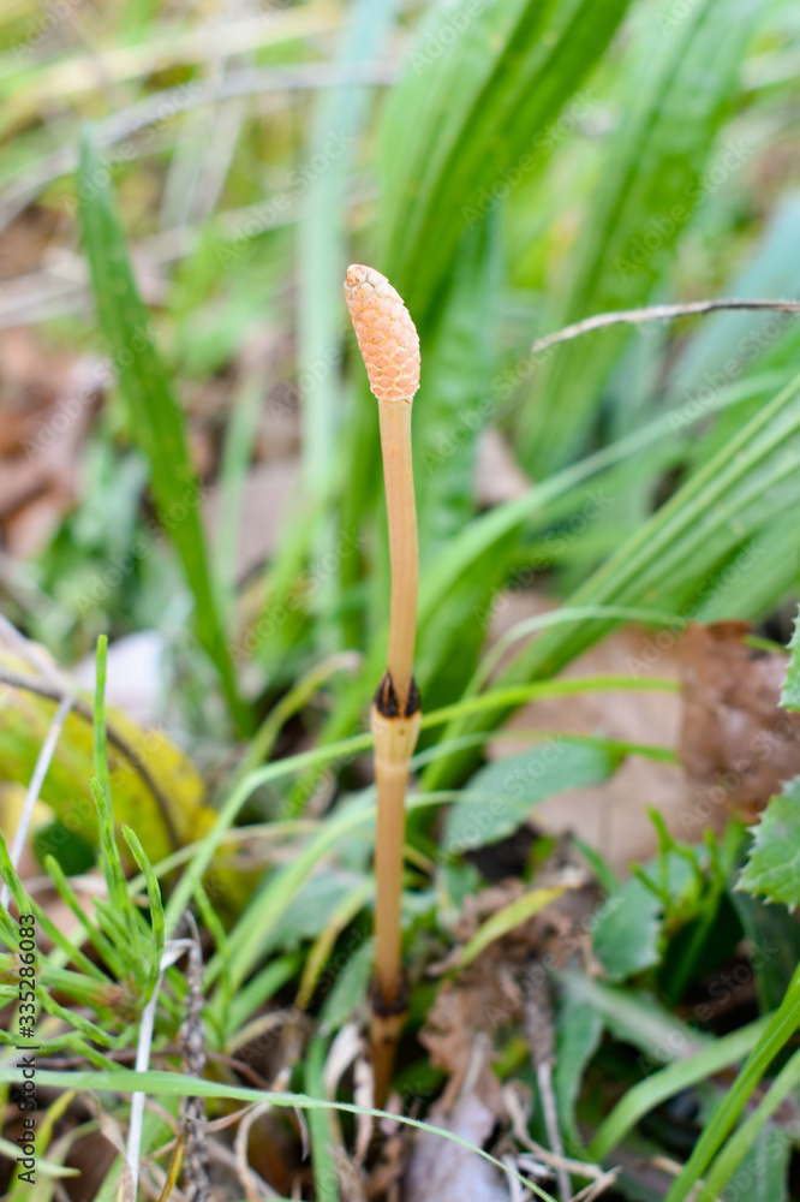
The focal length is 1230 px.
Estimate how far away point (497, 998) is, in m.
0.211
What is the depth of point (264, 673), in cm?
29.1
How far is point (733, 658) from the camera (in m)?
0.211
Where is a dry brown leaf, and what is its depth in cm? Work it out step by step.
Location: (613, 721)
Endpoints: (548, 599), (639, 861)
Size in pixels = √((639 - 548)² + (861 - 599)²) = 277 px
Actual size ≈ 5.9 cm
Distance from the camera = focal length × actual size / size in pixels = 1230 × 5.9 / 277 = 26.2 cm
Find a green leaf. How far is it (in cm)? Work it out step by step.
Location: (150, 403)
Endpoints: (83, 134), (242, 725)
Size in pixels = √((242 - 83)² + (725 - 134)²) = 612 px
Actual size ≈ 12.1 cm
Distance from the camera = focal length × actual size / size in pixels = 1230 × 12.1 / 612 = 24.3 cm
